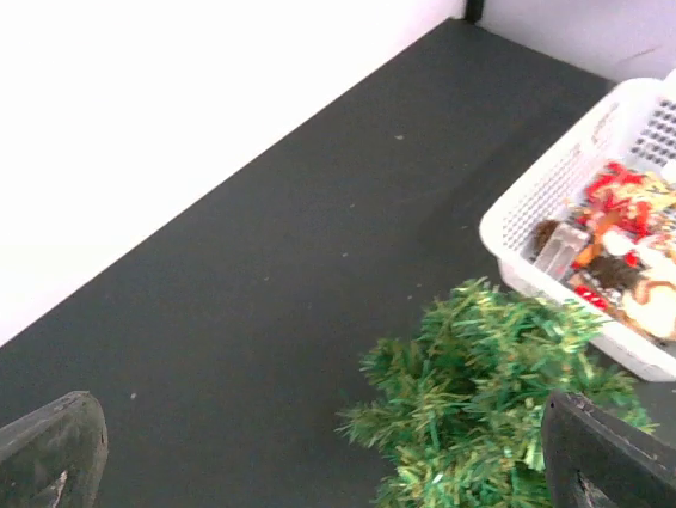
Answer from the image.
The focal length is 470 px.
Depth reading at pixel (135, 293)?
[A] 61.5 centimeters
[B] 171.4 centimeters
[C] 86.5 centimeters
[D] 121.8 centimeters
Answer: [A]
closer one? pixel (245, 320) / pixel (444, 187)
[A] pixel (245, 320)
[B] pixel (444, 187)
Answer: [A]
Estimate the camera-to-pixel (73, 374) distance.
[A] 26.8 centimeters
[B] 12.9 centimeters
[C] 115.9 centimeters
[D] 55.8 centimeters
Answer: [D]
